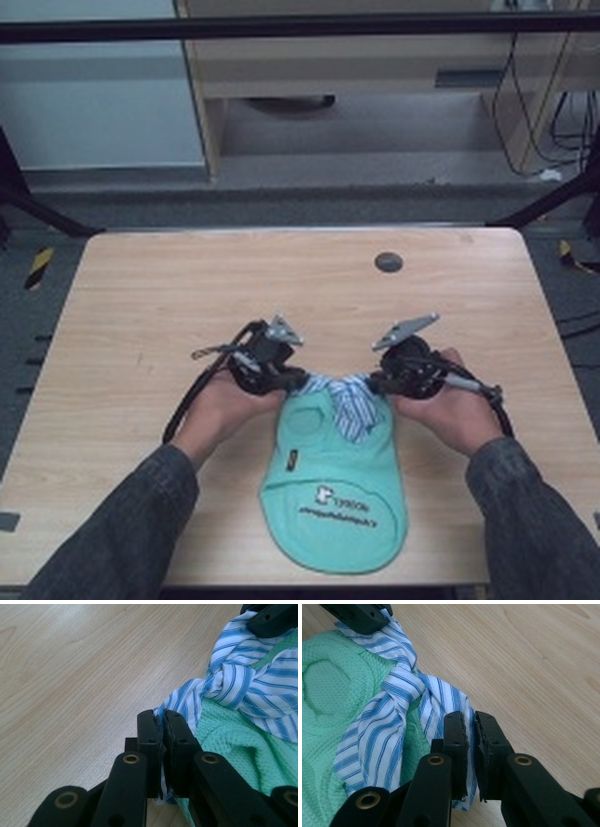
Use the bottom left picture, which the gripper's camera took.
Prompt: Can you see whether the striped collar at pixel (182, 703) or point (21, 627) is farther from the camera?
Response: point (21, 627)

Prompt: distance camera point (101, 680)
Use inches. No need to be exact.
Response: ~6 in

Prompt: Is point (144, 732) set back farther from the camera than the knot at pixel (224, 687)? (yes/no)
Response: no

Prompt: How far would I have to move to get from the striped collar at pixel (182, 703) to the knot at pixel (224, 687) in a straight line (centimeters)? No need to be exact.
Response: ~3 cm

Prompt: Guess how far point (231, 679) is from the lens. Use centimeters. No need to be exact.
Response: ~12 cm

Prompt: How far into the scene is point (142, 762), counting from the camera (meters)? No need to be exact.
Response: ~0.07 m

